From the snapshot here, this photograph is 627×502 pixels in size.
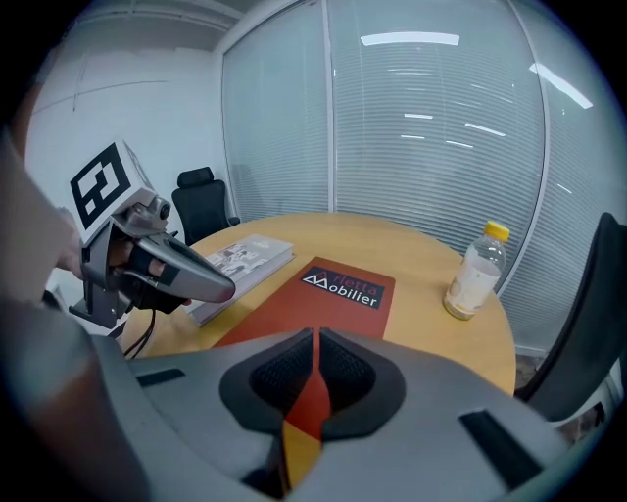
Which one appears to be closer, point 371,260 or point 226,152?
point 371,260

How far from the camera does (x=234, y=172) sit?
45.58 inches

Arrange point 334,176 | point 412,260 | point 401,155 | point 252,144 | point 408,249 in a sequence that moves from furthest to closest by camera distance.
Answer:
point 252,144 → point 334,176 → point 401,155 → point 408,249 → point 412,260

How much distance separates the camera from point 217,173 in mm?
1246

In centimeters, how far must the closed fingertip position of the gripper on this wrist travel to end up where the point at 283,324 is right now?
8.9

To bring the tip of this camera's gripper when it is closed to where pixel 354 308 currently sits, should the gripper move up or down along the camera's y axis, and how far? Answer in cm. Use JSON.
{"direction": "down", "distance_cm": 2.5}

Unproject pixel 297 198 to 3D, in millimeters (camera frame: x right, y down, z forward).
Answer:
(-126, -371, 970)

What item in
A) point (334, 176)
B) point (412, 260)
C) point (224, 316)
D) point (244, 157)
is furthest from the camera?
point (244, 157)

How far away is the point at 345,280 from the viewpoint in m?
0.247

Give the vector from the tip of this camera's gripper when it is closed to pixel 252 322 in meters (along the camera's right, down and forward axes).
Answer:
(-0.079, 0.041, 0.072)

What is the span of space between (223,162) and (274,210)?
0.766 metres

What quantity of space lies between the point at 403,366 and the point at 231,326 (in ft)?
0.815

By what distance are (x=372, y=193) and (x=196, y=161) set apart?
1.626 meters

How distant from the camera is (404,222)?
27.14 inches

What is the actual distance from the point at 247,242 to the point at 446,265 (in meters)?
0.570

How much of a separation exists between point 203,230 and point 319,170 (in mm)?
1177

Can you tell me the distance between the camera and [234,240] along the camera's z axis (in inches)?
20.08

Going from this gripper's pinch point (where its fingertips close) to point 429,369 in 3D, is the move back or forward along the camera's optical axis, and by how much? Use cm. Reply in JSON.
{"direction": "back", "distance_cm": 6.4}

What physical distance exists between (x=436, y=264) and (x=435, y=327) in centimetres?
22.7

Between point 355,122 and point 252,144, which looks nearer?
point 355,122

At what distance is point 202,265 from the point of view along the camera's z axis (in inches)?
4.98

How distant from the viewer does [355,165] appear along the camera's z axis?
0.699 meters

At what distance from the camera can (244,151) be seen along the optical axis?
100.2cm

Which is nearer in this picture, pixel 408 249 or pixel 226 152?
pixel 408 249

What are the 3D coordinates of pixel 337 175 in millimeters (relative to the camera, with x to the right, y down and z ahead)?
(123, -439, 771)

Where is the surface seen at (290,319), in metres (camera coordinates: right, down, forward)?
(-0.034, 0.089, 0.185)

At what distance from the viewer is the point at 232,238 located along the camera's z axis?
20.90 inches
